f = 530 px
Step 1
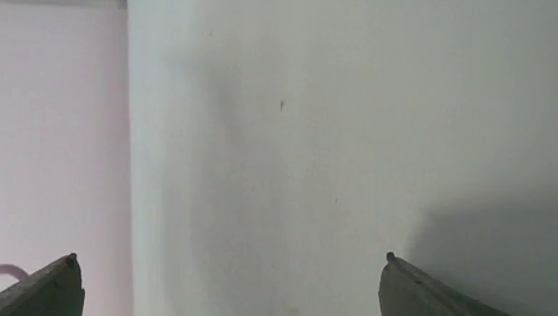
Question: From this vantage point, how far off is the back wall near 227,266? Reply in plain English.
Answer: 0.308 meters from the camera.

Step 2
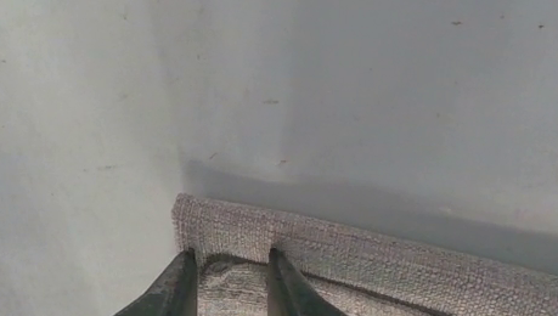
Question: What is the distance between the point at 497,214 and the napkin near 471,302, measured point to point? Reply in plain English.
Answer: Roughly 0.023 meters in a straight line.

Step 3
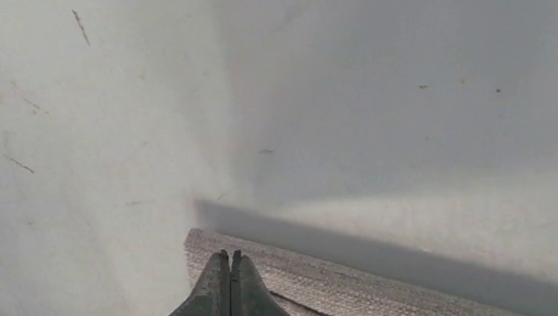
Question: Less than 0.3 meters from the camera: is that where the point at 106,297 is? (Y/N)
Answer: Y

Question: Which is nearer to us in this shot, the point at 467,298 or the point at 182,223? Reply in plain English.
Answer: The point at 467,298 is nearer.

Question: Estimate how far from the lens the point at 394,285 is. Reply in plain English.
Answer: Approximately 0.147 meters.

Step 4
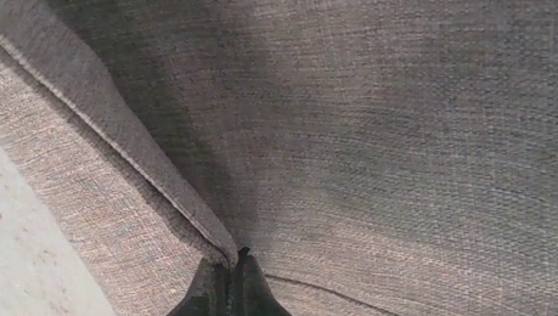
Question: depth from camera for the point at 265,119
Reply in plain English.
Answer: Close to 0.147 meters.

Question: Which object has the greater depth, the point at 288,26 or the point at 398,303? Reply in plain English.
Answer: Probably the point at 398,303.

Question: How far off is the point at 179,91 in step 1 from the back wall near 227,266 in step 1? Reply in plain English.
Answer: Roughly 0.162 meters.

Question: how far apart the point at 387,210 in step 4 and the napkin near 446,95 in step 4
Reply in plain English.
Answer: 0.036 meters or so.

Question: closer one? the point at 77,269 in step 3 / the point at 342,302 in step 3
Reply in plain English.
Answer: The point at 342,302 in step 3 sits closer.

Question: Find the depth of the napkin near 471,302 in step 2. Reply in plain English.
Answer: Depth: 0.132 meters.

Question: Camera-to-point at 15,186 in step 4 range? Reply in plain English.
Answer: Close to 0.210 meters.

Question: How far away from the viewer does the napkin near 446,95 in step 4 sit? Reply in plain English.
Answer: 0.124 meters, roughly.

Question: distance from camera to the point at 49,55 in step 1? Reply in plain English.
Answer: 0.710 meters or so.

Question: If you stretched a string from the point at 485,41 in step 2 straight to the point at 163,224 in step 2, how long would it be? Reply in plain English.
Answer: I'd say 0.100 meters.

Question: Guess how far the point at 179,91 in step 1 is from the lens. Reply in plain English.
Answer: Its depth is about 0.411 meters.

